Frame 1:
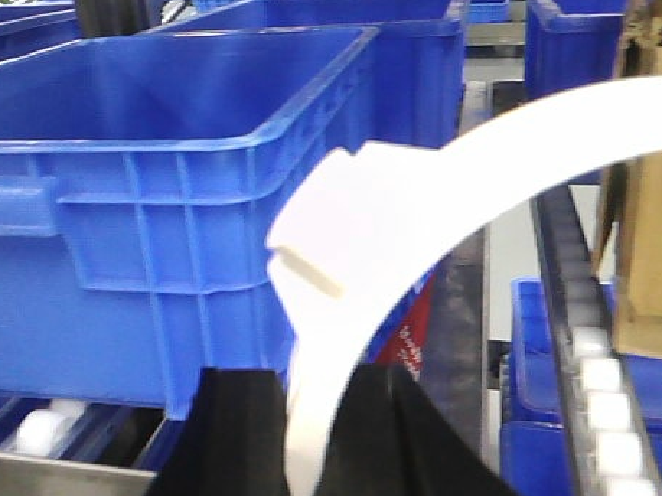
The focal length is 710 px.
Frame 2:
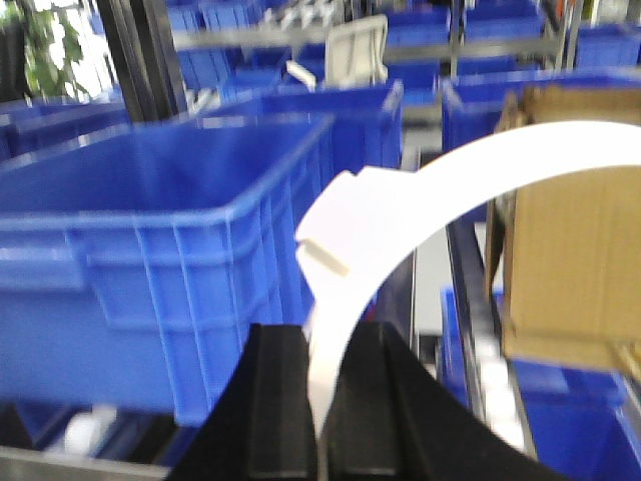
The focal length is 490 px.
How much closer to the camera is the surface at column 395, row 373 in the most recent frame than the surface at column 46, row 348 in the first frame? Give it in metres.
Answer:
0.313 metres
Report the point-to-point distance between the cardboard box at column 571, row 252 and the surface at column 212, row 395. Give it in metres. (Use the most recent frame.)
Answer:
~0.288 metres
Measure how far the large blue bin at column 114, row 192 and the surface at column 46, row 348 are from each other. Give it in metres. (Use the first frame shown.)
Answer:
~0.112 metres
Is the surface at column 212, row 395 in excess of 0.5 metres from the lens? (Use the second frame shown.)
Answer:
No
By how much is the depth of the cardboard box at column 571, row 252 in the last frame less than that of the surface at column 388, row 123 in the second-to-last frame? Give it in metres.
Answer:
0.357 metres
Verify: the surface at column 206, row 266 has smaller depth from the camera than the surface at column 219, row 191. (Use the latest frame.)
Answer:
Yes
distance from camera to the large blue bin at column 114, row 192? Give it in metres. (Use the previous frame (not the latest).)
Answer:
~0.350 metres
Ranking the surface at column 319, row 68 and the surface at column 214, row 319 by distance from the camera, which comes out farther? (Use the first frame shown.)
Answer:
The surface at column 319, row 68
